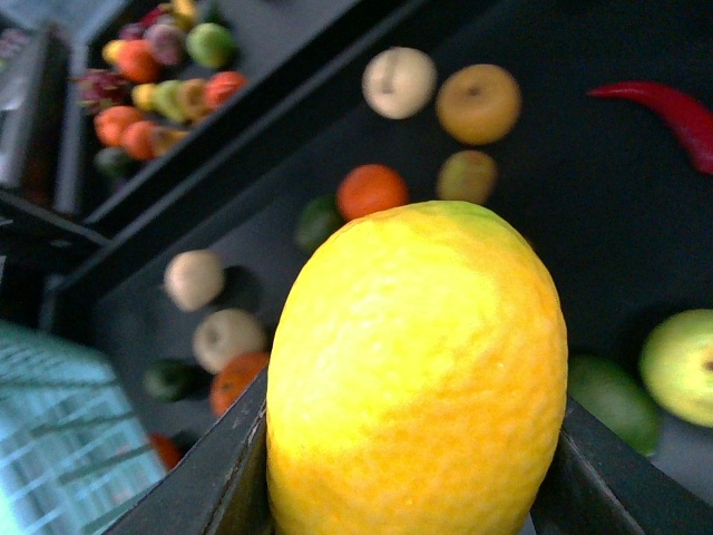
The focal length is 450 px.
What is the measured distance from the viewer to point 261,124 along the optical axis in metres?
0.644

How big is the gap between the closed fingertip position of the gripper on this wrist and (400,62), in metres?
0.500

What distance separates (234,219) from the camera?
2.327 ft

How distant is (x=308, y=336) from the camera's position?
0.223 ft

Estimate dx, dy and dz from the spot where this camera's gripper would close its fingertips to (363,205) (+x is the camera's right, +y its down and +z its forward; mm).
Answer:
(0, -97, 389)

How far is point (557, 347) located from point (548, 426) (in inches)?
0.47

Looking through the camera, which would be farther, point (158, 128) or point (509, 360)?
point (158, 128)

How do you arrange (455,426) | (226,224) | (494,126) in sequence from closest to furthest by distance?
1. (455,426)
2. (494,126)
3. (226,224)

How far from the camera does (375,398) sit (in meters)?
0.062

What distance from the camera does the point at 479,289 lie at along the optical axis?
63 mm

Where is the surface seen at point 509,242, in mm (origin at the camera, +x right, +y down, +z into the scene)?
(24, -5, 71)

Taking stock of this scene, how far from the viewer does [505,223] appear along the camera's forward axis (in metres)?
0.077

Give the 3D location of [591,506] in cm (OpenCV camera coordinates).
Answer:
(3.5, 3.5, 6.6)

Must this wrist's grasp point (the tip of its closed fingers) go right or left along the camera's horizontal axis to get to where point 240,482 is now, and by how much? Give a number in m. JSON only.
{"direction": "left", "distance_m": 0.025}

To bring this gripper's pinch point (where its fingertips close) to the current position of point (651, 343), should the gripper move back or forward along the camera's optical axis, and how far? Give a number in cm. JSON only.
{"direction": "forward", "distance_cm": 21.2}

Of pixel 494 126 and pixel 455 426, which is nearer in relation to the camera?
pixel 455 426

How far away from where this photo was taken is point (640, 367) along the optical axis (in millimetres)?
329

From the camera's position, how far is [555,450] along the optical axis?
7.3 cm

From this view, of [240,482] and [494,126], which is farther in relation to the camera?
[494,126]

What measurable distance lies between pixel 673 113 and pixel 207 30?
0.765 metres

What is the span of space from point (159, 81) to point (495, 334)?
1.045 meters

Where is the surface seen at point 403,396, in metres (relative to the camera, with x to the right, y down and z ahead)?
(0.007, 0.017, 0.061)

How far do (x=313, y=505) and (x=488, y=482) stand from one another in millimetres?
26

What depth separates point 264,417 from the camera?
0.243 feet

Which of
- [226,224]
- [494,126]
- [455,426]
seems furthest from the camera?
[226,224]

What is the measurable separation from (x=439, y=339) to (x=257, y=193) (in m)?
0.675
